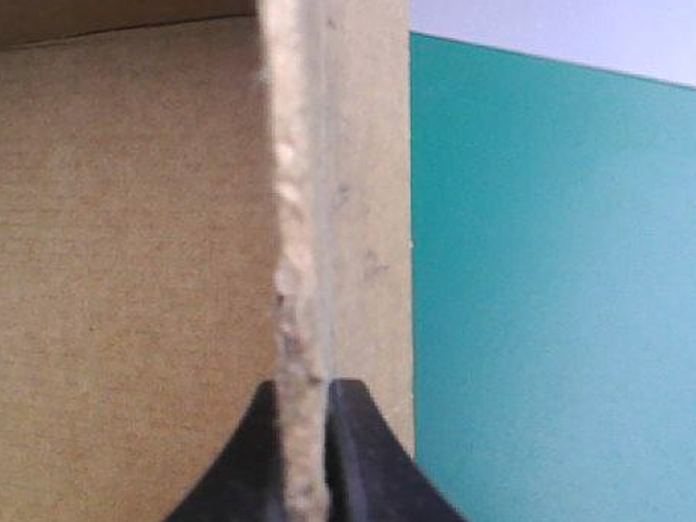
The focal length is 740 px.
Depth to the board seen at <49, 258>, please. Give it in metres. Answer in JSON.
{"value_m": 0.234}
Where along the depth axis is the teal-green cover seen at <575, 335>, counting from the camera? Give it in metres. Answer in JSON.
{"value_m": 0.454}
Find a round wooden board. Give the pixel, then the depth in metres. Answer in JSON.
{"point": null, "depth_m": null}
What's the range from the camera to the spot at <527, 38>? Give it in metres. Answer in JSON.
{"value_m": 0.599}
